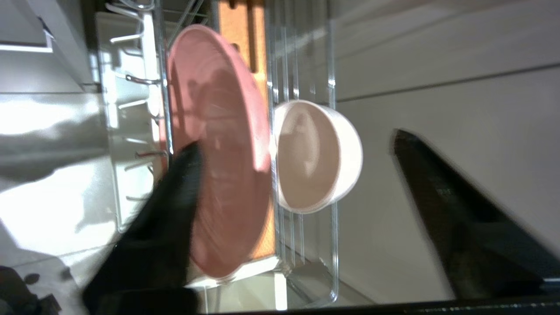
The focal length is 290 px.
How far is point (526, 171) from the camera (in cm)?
26.2
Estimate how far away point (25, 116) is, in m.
0.626
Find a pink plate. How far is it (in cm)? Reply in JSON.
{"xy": [204, 69], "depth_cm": 25.2}
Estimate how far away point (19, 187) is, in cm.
63.0
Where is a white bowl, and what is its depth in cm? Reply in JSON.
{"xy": [320, 154], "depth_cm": 30.4}
